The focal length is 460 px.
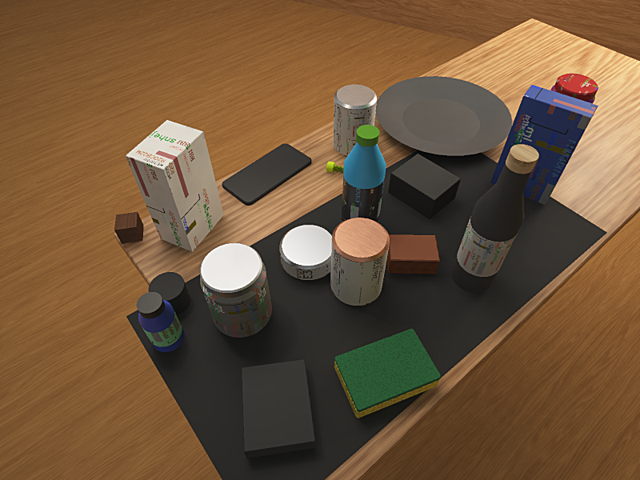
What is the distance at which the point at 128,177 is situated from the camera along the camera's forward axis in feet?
6.360

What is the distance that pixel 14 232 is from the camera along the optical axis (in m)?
1.743

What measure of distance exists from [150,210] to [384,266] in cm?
35.0

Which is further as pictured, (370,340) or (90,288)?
(90,288)

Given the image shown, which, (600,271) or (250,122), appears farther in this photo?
(250,122)

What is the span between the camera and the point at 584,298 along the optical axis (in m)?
1.539

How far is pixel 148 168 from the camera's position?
1.949ft

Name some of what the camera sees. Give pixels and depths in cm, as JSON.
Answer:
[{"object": "box", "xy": [548, 134], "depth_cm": 68.6}, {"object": "can", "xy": [306, 252], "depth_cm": 66.2}]

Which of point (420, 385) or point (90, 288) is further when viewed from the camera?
point (90, 288)

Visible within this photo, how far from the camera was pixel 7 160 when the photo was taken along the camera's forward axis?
6.604 feet

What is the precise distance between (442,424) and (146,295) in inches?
40.01

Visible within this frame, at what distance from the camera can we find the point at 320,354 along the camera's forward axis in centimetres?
59.8

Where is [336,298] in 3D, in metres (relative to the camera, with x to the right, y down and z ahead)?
(0.023, 0.084, 0.652)

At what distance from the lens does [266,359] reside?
0.593 meters

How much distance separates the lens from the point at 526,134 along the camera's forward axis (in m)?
0.706

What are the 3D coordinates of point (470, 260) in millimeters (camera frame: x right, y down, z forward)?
(202, 27, 613)

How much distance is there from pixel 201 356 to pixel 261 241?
205mm

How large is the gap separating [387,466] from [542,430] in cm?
44.5
